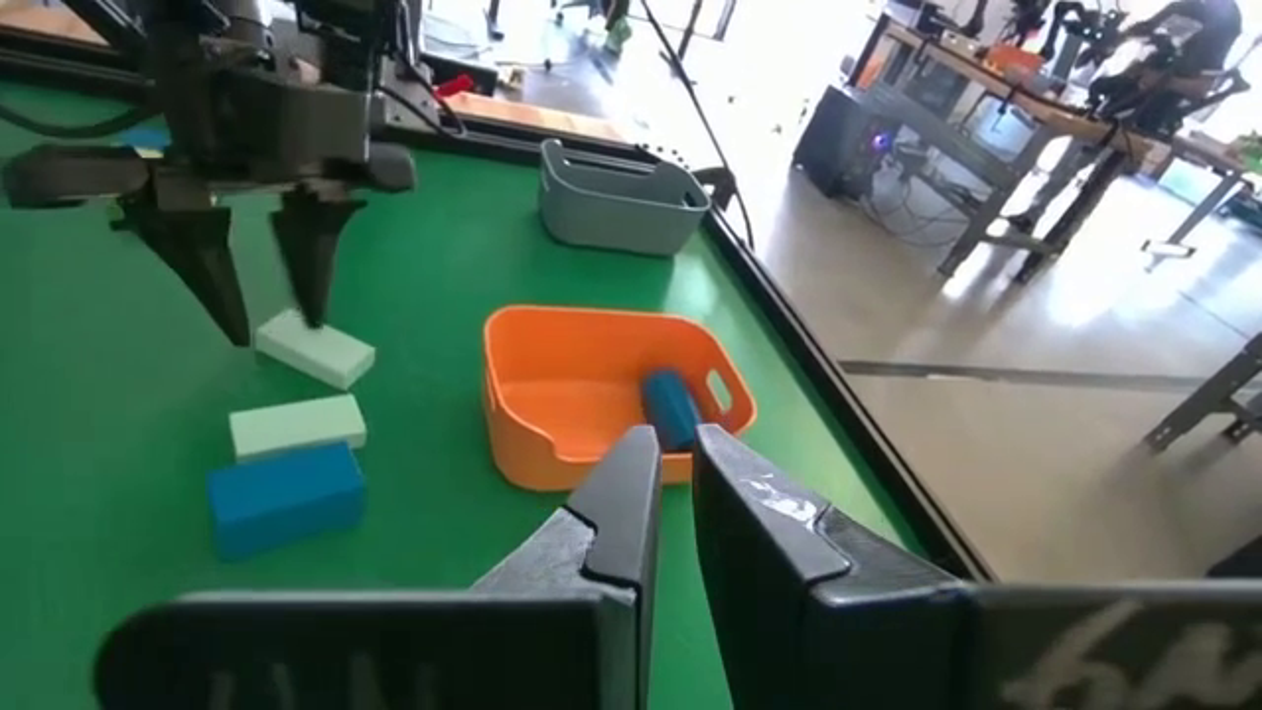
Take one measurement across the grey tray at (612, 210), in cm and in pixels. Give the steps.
Actual size ≈ 14.5 cm
Edges: (541, 187), (701, 220)
Size in the image = √((701 − 541)² + (220 − 187)²) = 163 px
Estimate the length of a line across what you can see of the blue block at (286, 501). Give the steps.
Actual size ≈ 3.7 cm
Edges: (275, 459), (297, 539)
Size in the image = √((297 − 275)² + (539 − 459)²) = 83 px
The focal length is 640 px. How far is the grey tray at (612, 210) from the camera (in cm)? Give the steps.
Depth = focal length × actual size ÷ size in the image = 640 × 14.5 ÷ 163 = 56.9 cm
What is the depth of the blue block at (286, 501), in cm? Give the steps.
Depth = focal length × actual size ÷ size in the image = 640 × 3.7 ÷ 83 = 28.5 cm
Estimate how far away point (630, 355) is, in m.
0.425
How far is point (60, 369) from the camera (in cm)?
32.0
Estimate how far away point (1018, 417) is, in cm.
229.4
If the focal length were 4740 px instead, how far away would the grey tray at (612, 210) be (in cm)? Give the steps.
Depth = focal length × actual size ÷ size in the image = 4740 × 14.5 ÷ 163 = 421.7 cm
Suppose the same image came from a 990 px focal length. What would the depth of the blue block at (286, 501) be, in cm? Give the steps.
Depth = focal length × actual size ÷ size in the image = 990 × 3.7 ÷ 83 = 44.1 cm
